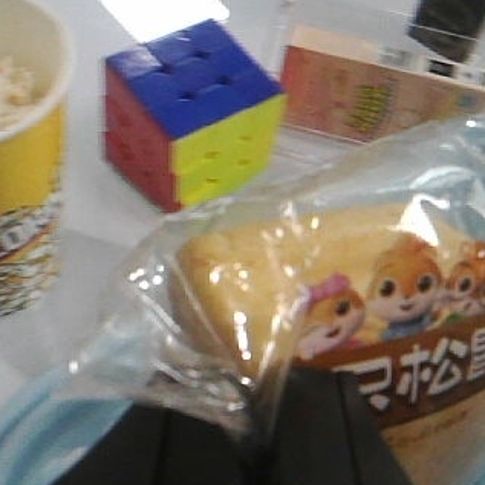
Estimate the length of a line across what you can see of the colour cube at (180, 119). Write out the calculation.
Physical size ≈ 13.6 cm
Edge pixels: (106, 146), (279, 84)
Size in pixels = sqrt((279 - 106)^2 + (146 - 84)^2) = 184 px
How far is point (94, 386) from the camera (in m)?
0.11
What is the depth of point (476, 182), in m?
0.15
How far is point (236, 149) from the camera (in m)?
0.52
